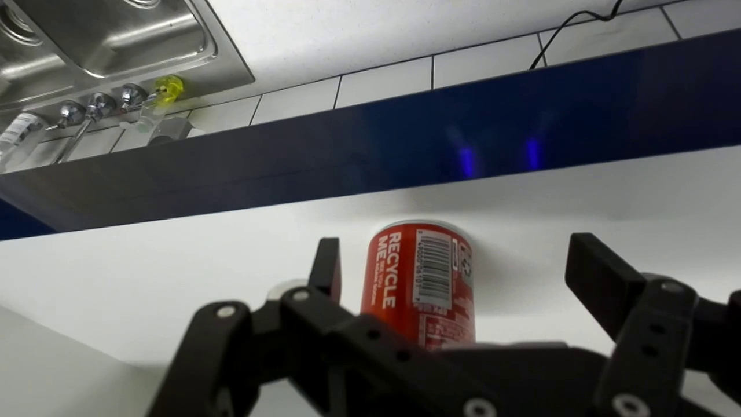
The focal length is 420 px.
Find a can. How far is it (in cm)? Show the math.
Pixel: (413, 277)
Opposite edges: (363, 284), (473, 284)
Size in pixels = 473 − 363 = 110 px
Actual size ≈ 5.5 cm
Depth = focal length × actual size / size in pixels = 420 × 5.5 / 110 = 21.0 cm
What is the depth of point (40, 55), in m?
1.12
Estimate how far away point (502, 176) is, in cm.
18.5
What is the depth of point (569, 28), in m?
0.80
